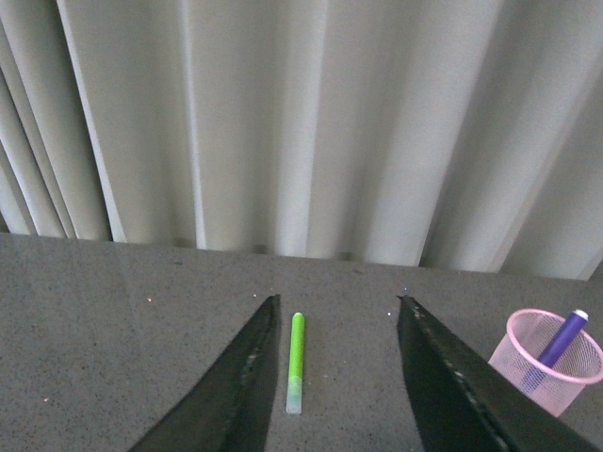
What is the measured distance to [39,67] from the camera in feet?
1.464

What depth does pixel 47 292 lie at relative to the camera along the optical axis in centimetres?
50.4

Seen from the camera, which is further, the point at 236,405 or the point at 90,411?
the point at 90,411

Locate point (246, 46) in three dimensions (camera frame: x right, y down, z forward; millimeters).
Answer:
(-66, -225, 454)

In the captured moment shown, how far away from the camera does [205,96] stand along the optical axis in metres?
0.469

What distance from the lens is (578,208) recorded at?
57.5cm

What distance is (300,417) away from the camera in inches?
15.19

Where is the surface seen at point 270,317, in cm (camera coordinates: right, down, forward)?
(-0.7, 2.0, 8.8)

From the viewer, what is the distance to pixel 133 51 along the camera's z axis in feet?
1.515

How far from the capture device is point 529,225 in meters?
0.617

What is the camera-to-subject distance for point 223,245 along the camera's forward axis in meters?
0.620

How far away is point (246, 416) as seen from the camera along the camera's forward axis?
65 millimetres

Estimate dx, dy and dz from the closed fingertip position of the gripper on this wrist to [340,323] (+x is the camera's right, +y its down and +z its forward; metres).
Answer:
(0.044, 0.101, 0.399)

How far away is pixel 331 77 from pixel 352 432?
39.4cm

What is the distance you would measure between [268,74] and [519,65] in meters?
0.320

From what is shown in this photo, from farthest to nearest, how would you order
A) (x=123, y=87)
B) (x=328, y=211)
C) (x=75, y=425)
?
(x=328, y=211), (x=123, y=87), (x=75, y=425)

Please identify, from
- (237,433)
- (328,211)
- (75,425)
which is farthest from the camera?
(328,211)

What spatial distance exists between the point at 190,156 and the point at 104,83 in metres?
0.135

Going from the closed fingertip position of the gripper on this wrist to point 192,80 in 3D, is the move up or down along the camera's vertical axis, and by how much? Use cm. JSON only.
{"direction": "up", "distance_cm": 20.5}

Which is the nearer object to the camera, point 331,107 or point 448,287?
point 331,107

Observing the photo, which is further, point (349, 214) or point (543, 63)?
point (349, 214)

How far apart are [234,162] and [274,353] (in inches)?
18.79

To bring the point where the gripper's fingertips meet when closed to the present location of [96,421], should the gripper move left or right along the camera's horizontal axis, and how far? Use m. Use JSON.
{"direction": "left", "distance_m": 0.209}

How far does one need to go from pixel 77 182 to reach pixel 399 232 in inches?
19.24

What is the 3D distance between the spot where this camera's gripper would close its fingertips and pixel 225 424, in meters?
0.048

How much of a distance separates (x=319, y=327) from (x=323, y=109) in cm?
27.9

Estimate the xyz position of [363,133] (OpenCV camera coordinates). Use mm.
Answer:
(85, -135, 515)
